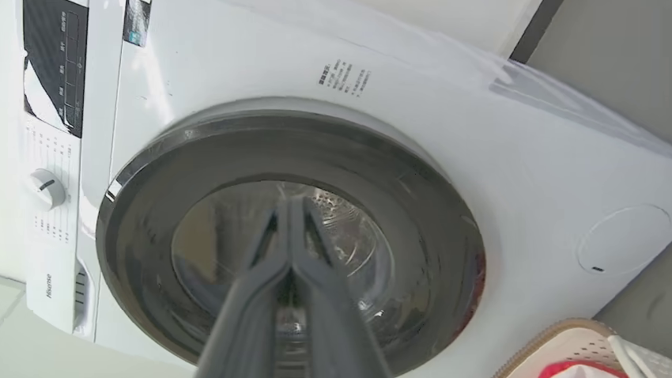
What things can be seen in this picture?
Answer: A front-loading washing machine, part of a basket with some items in it, and a dark gripper.
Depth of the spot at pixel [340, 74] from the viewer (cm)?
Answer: 39.4 centimetres
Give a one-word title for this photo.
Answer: Laundry
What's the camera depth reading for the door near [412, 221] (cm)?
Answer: 43.5 centimetres
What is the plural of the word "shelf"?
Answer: Shelves
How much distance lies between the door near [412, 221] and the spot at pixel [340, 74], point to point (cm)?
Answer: 17.4 centimetres
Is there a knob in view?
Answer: Yes, there is a round knob on the left.
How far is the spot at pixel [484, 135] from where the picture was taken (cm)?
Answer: 44.0 centimetres
